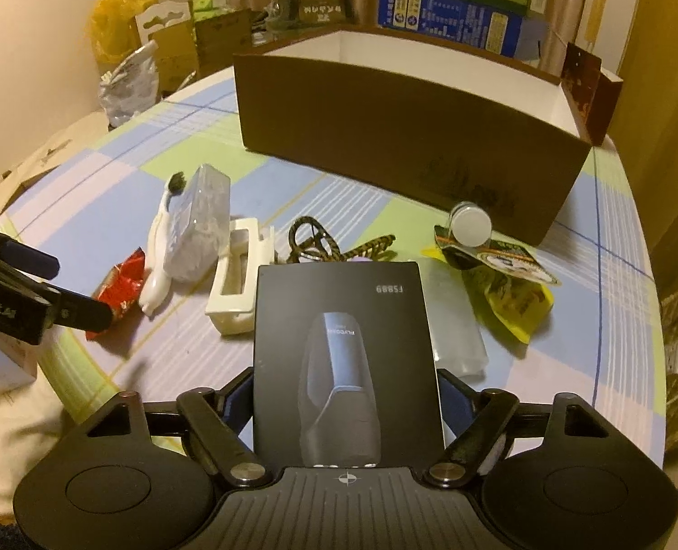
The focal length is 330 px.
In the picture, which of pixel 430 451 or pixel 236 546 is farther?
pixel 430 451

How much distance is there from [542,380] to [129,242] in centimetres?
35.5

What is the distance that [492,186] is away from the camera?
0.808ft

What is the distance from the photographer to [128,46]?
877 millimetres

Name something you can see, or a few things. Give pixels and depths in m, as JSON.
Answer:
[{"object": "yellow snack bag", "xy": [514, 292], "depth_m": 0.224}, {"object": "frosted case", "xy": [455, 328], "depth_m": 0.194}, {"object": "small white-capped bottle", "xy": [470, 226], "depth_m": 0.229}, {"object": "black shaver box", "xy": [346, 351], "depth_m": 0.126}]

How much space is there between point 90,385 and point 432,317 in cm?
23.9

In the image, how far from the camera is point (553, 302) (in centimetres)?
22.2

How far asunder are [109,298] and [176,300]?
0.168 ft

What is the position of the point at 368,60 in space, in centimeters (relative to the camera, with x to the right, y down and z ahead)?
(4.0, -30.6, 41.0)

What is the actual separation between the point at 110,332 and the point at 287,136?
231 mm

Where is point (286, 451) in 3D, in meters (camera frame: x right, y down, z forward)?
(-0.018, 0.060, 0.104)

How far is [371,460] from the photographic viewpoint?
0.320 ft

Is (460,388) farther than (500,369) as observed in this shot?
No

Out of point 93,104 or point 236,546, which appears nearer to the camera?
point 236,546

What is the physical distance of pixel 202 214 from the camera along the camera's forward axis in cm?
20.0

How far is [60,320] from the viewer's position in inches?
5.03

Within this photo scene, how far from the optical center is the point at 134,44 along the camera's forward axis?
2.849 feet

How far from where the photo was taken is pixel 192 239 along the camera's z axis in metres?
0.201
